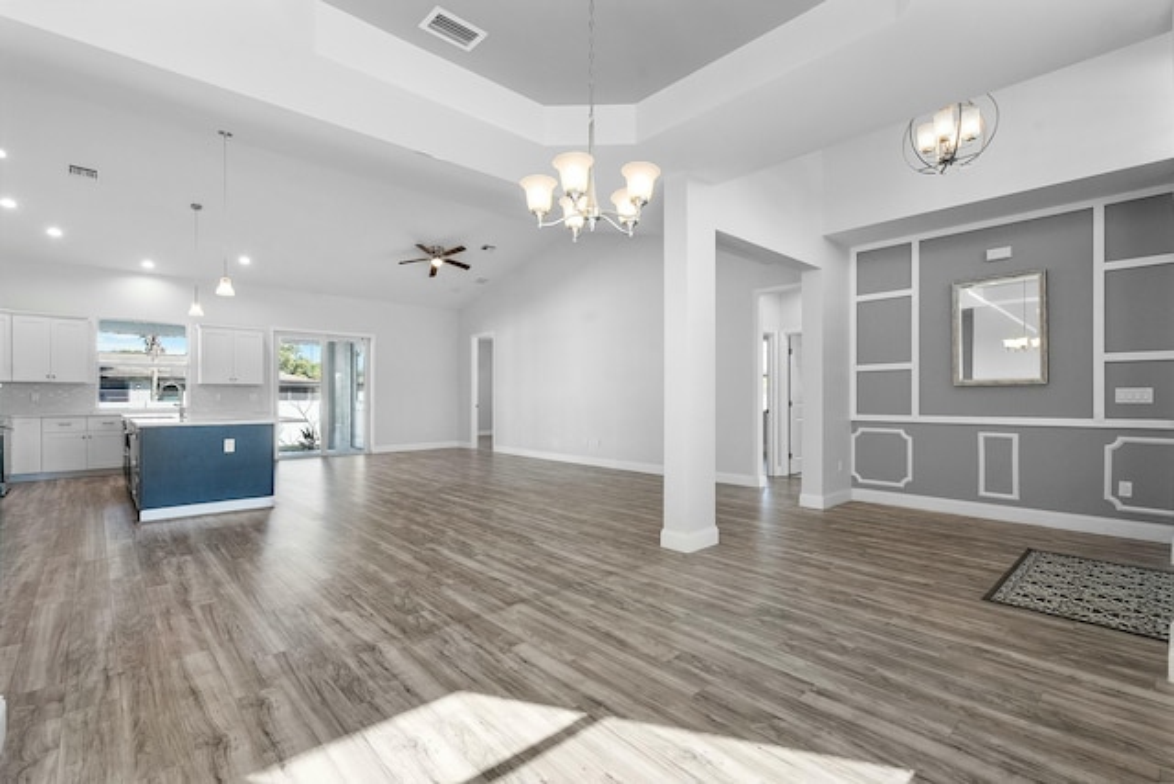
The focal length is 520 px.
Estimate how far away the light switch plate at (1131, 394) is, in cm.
417.2
